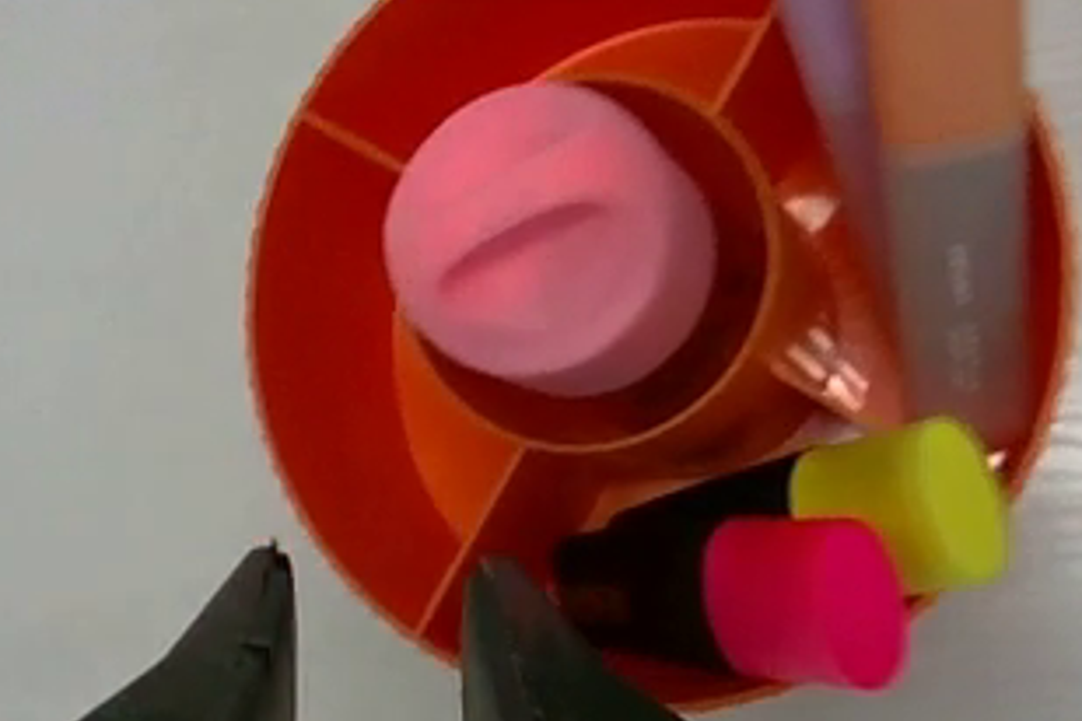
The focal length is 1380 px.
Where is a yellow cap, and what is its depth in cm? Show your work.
Position in the image: (919, 481)
Edge pixels: (879, 435), (921, 594)
Apparent span = sqrt((921 - 879)**2 + (594 - 435)**2) = 164 px
Actual span ~ 2.5 cm
Distance from the camera = focal length * actual span / apparent span = 1380 * 2.5 / 164 = 21.0 cm
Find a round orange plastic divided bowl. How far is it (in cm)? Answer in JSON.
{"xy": [421, 470], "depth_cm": 29.5}
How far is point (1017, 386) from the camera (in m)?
0.231
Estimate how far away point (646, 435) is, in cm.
21.4
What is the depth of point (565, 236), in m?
0.180
